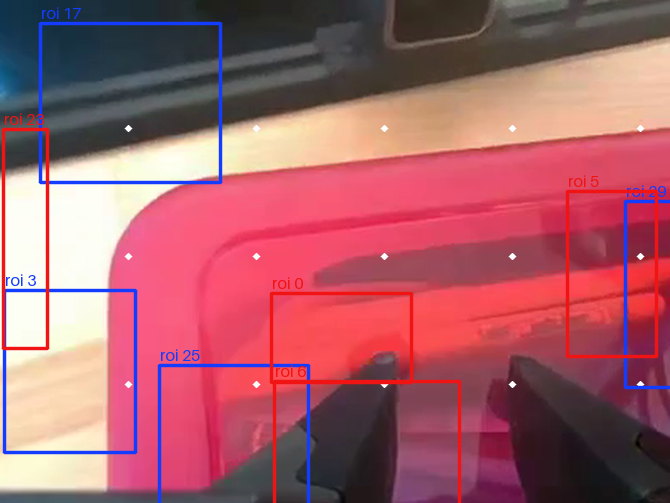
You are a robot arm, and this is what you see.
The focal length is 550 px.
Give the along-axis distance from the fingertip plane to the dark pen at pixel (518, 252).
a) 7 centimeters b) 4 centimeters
b) 4 centimeters
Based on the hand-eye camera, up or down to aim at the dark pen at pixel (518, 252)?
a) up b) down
a) up
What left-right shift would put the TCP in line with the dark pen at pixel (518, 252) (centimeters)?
right: 2 centimeters
